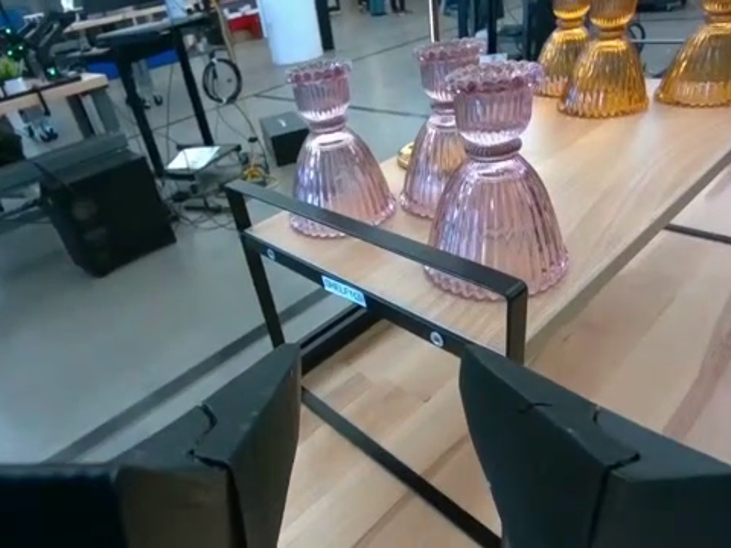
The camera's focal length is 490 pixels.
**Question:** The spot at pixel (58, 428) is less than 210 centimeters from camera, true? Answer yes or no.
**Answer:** yes

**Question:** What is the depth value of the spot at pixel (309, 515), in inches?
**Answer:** 11.1 inches

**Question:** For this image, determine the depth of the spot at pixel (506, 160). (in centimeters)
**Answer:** 22.8 centimeters

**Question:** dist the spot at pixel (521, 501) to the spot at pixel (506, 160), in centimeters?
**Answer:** 17.6 centimeters

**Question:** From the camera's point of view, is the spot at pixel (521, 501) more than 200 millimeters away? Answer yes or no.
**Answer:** no

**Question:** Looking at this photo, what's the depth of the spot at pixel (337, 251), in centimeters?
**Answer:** 27.4 centimeters

